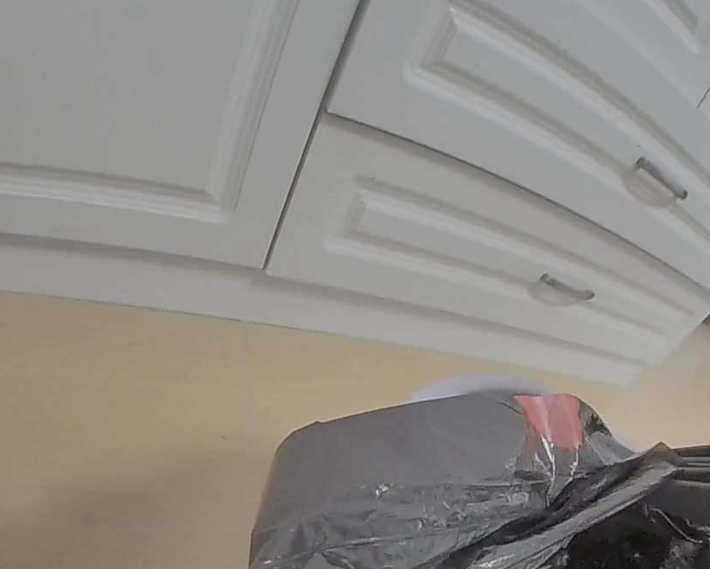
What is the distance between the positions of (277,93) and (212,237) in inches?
6.03

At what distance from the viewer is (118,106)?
0.341 m

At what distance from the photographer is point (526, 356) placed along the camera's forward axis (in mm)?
709

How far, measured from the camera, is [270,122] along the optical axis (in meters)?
0.387

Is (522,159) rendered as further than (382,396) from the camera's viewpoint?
No

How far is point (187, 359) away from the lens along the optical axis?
0.451 metres

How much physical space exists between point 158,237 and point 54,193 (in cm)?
10.8

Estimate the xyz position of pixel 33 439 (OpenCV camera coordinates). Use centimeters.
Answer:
(-27.4, 12.1, 30.5)

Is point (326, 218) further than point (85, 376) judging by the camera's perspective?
Yes

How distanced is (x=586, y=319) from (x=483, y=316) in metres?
0.193

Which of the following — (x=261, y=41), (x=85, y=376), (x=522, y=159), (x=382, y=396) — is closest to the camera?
(x=261, y=41)

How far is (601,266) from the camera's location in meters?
0.596

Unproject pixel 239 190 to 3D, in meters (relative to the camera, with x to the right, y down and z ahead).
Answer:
(-0.106, -0.091, 0.420)

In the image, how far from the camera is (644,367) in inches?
32.62

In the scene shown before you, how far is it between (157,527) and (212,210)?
0.294 metres

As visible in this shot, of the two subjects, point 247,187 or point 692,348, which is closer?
point 247,187

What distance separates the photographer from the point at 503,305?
60.8 cm

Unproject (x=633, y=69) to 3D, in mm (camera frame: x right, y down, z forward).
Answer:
(279, -225, 414)

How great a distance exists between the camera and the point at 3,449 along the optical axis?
0.285 m

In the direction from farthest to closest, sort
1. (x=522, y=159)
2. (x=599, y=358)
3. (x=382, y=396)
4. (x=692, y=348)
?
(x=692, y=348), (x=599, y=358), (x=382, y=396), (x=522, y=159)

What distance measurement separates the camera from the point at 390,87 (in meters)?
0.385

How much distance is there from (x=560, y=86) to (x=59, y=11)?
428 mm

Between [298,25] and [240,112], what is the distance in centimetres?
8.6
